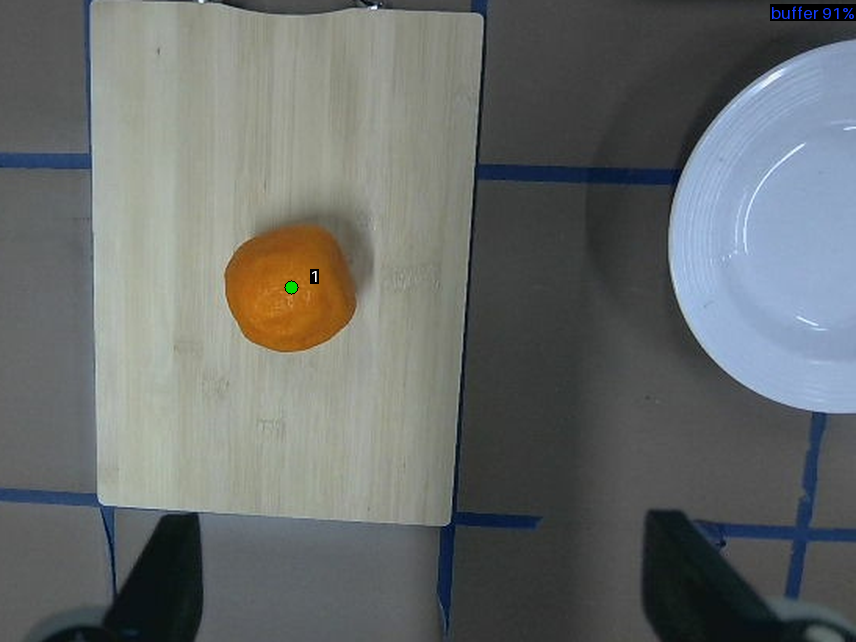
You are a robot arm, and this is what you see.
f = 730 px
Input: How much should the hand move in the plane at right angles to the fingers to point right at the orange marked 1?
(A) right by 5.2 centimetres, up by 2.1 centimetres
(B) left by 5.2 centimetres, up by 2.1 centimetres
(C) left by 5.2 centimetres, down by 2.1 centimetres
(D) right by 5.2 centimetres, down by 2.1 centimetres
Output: (B)
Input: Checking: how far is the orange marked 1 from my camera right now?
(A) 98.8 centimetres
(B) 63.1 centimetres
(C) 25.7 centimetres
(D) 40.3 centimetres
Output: (D)
